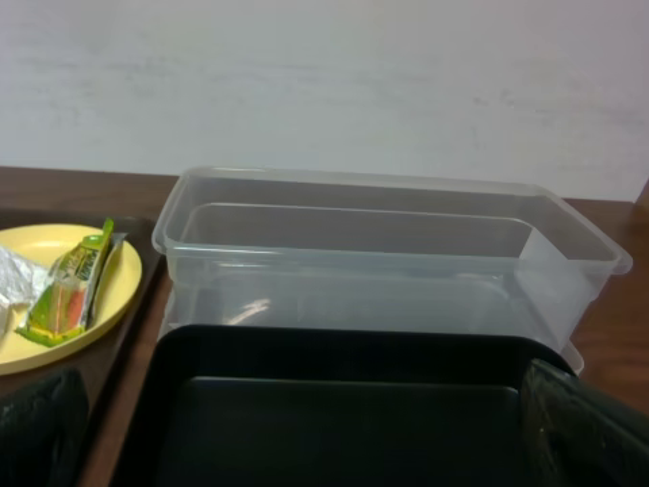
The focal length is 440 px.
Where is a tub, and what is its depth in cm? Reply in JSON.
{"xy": [379, 257], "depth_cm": 27.8}
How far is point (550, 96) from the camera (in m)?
0.53
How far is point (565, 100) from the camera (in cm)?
53.7
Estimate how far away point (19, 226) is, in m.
0.45
